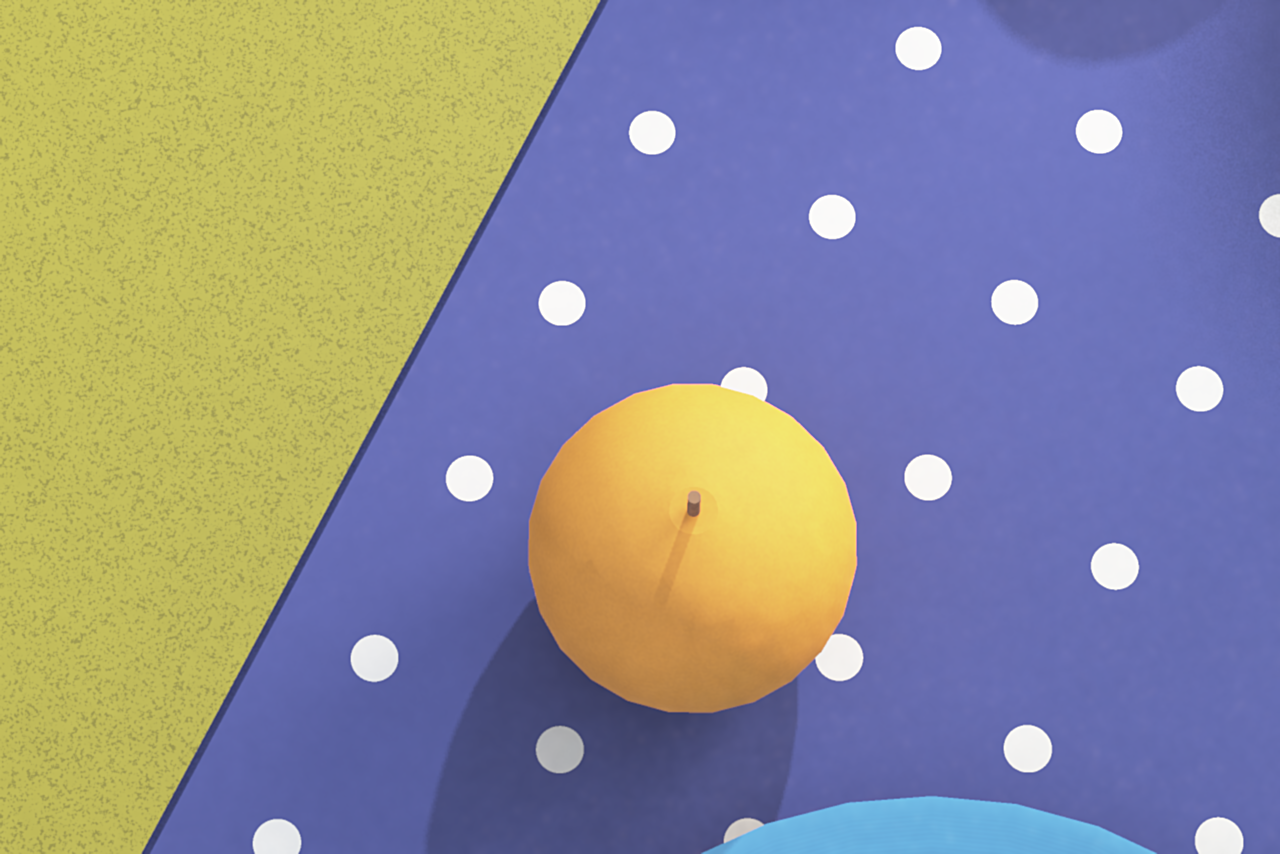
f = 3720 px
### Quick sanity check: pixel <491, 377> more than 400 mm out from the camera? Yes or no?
Yes

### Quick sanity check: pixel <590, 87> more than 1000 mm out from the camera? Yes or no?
No

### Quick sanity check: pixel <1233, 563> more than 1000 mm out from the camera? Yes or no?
No

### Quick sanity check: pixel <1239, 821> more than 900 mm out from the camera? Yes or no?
No

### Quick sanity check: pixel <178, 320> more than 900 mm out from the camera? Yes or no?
Yes

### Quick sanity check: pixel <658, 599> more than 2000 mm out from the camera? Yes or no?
No

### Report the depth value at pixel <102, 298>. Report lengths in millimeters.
About 1673 mm from the camera.

